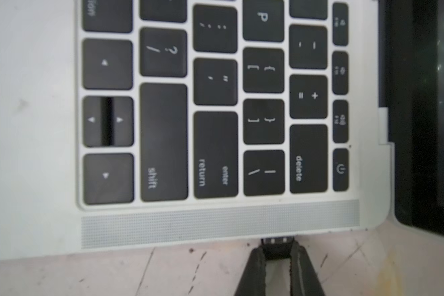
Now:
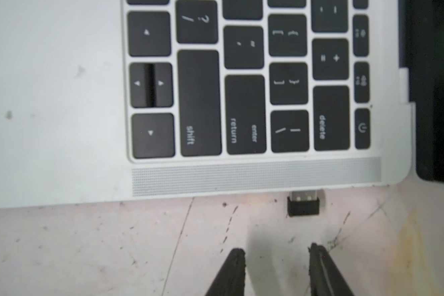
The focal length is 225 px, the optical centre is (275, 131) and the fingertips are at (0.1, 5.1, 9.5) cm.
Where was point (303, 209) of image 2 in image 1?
[279, 251]
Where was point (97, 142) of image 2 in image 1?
[38, 187]
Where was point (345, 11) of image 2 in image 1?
[324, 47]
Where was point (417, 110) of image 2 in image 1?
[396, 151]
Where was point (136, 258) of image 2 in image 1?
out of view
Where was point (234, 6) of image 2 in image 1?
[206, 38]
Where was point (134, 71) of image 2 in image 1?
[88, 106]
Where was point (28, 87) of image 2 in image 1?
out of view
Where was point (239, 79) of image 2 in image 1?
[210, 115]
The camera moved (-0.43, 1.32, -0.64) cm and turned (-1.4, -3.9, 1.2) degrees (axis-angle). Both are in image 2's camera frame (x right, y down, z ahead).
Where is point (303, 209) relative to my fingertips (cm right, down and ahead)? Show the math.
Same point in image 1: (279, 251)
Lens distortion: small
Corrected for the turn = (279, 251) rotated by (1.4, 3.9, -1.2) degrees = (297, 244)
Shift in y = 244 − 209 = 35 px
Pixels from centre = 244 − 131 = 113 px
Depth = (focal length × move down − pixels from centre × move ahead) / shift = (225 × 1.32 − 113 × (-0.64)) / 35 = (297 − (-72.32)) / 35 = 369.32 / 35 = 10.6 cm
Right of the camera ≈ 1.3 cm
Down from the camera ≈ 3.4 cm
From the fingertips = (right, down, depth) − fingertips = (1.3, 3.4, 10.6) − (0.1, 5.1, 9.5) = (1.2, -1.7, 1.1) cm
If I closed now, would that point be between the fingertips? no
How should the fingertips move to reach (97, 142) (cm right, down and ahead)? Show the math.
Same point in image 1: (38, 187)
Lens distortion: small
Corrected for the turn = (38, 187) rotated by (1.4, 3.9, -1.2) degrees = (70, 182)
Shift in y = 182 − 142 = 40 px
Pixels from centre = 182 − 131 = 51 px
Depth = (focal length × move down − pixels from centre × move ahead) / shift = (225 × 1.32 − 51 × (-0.64)) / 40 = (297 − (-32.64)) / 40 = 329.64 / 40 = 8.2 cm
Right of the camera = (x − centre x) × depth / focal length = (97 − 275) × 8.2 / 225 = -6.5 cm
Down from the camera = (y − centre y) × depth / focal length = (142 − 131) × 8.2 / 225 = 0.4 cm
From the fingertips = (right, down, depth) − fingertips = (-6.5, 0.4, 8.2) − (0.1, 5.1, 9.5) = (-6.6, -4.7, -1.3) cm
If I closed now, would that point be between the fingertips? no
